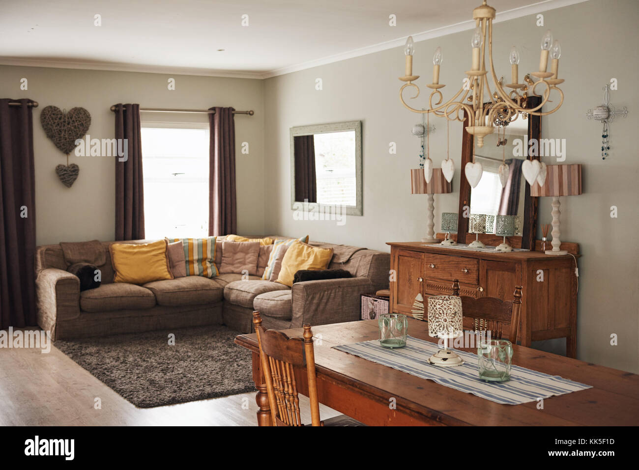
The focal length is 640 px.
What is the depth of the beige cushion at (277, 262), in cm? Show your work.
Opposite edges: (283, 244), (271, 281)
Real span: about 40.2 cm
Span in pixels = sqrt((283 - 271)^2 + (281 - 244)^2) = 39 px
Depth = focal length * real span / span in pixels = 640 * 40.2 / 39 = 659.7 cm
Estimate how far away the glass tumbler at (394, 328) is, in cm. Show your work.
Opposite edges: (392, 313), (392, 348)
Real span: about 14.2 cm
Span in pixels = 348 - 313 = 35 px
Depth = focal length * real span / span in pixels = 640 * 14.2 / 35 = 259.7 cm
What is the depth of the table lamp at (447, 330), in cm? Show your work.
Opposite edges: (444, 295), (445, 366)
Real span: about 25.8 cm
Span in pixels = sqrt((445 - 444)^2 + (366 - 295)^2) = 71 px
Depth = focal length * real span / span in pixels = 640 * 25.8 / 71 = 232.6 cm
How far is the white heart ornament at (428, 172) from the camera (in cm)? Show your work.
Opposite edges: (428, 157), (428, 184)
Real span: about 17.7 cm
Span in pixels = 184 - 157 = 27 px
Depth = focal length * real span / span in pixels = 640 * 17.7 / 27 = 419.6 cm
